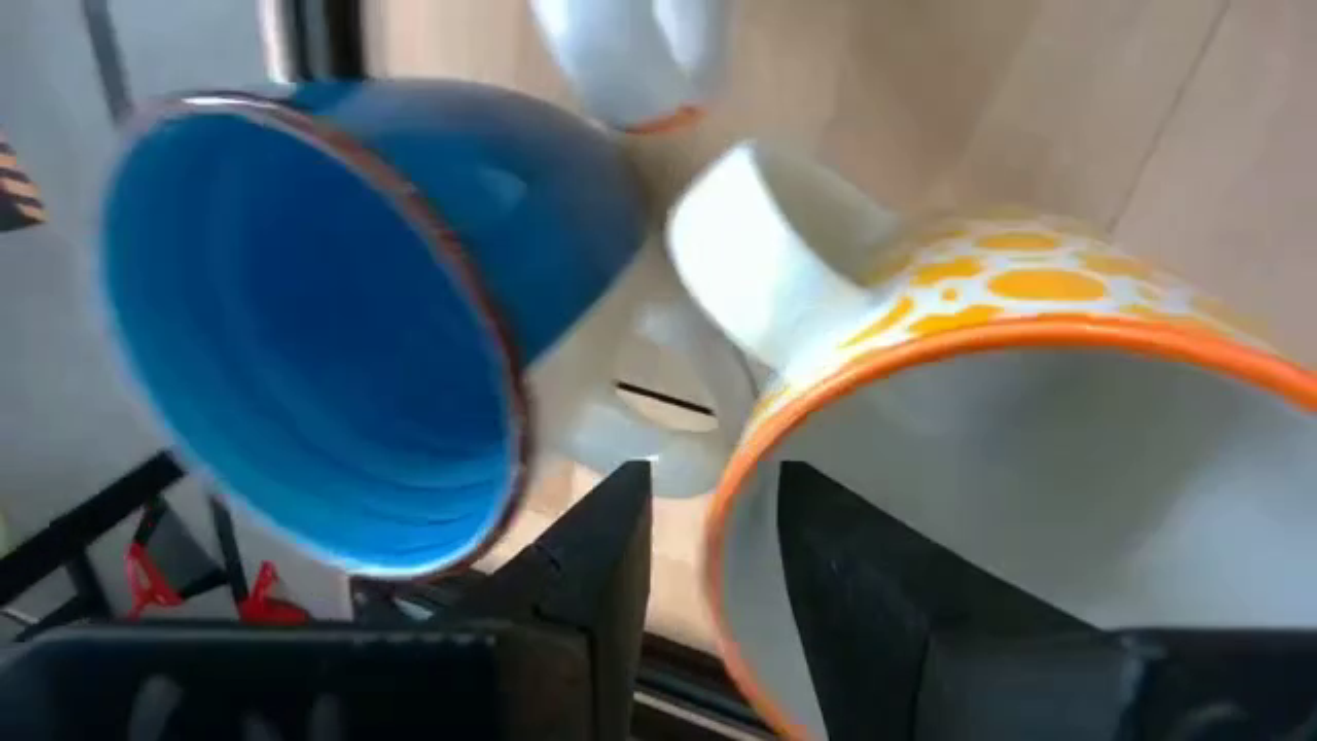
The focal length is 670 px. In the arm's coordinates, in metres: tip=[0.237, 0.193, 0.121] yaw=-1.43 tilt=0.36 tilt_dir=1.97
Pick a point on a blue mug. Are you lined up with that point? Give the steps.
Blue mug: pixel (377, 266)
Where the gripper would land: (724, 493)
Error right in the image ~ -0.090 m
Error up in the image ~ 0.023 m
Image right, in the arm's axes = (cos(yaw), sin(yaw)) = (cos(-1.43), sin(-1.43)) = (0.140, -0.990)
Image up, in the arm's axes = (-sin(yaw), cos(yaw)) = (0.990, 0.140)
Move = error right * image right + error up * image up = -0.090 * (0.140, -0.990) + 0.023 * (0.990, 0.140) = (0.010, 0.092) m
Target = tip + move = (0.237, 0.193) + (0.010, 0.092) = (0.247, 0.285) m
Length of the move = sqrt(0.010**2 + 0.092**2) = 0.093 m
Lined up (within 0.02 m)? 0.093 >= 0.02, so no
